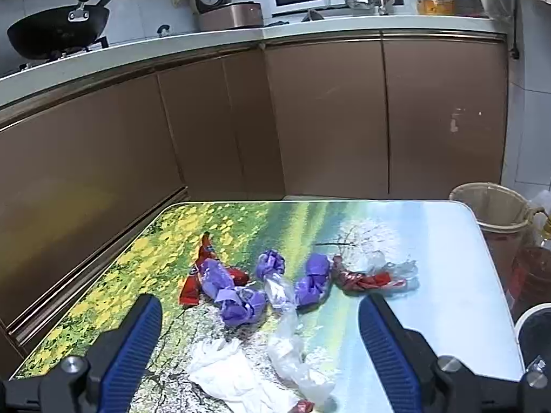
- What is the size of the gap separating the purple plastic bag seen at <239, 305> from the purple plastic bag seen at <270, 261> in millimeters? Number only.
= 26
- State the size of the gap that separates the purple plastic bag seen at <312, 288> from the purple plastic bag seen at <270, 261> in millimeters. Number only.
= 32
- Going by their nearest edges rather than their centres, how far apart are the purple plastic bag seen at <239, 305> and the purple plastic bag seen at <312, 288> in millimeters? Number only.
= 36
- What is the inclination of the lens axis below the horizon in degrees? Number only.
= 28
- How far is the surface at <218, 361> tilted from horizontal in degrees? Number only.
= 14
